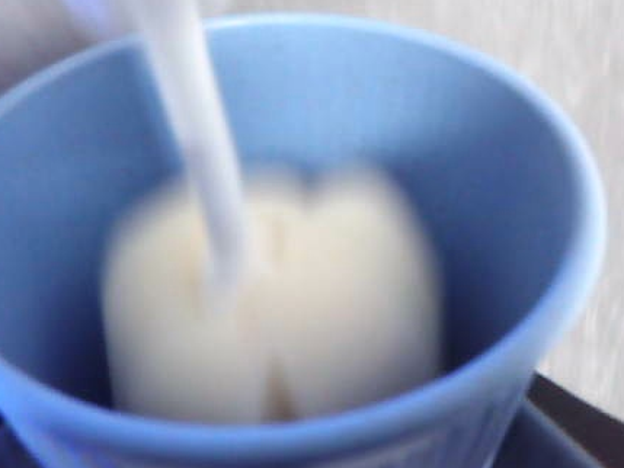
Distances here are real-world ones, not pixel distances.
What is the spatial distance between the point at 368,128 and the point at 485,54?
161 mm

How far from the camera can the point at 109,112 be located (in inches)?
4.05

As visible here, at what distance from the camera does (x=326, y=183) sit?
120mm

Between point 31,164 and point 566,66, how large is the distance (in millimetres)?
264

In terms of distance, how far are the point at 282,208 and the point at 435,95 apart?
35mm

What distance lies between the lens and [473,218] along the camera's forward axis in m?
0.10

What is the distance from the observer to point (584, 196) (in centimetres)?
7.2

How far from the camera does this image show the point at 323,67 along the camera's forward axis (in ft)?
0.36

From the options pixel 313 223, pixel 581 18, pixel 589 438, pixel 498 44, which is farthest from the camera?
pixel 581 18

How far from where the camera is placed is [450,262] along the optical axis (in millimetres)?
112

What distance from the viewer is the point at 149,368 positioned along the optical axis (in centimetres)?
10.3

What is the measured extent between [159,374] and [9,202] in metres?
0.04

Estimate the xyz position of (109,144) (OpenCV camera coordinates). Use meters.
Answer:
(-0.033, -0.015, 0.105)

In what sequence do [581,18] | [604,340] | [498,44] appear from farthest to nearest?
[604,340], [581,18], [498,44]

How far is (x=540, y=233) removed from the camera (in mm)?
83

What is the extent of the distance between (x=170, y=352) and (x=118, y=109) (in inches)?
1.58

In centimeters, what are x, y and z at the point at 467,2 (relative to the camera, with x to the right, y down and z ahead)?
(5.5, -8.3, 23.6)

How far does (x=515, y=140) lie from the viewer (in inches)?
3.52

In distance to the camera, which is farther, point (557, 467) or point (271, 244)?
point (271, 244)

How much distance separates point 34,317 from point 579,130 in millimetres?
294

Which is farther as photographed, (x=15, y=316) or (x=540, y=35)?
(x=540, y=35)

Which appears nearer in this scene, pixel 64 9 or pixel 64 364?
pixel 64 364

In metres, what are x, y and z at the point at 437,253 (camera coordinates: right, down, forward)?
(0.022, 0.003, 0.115)
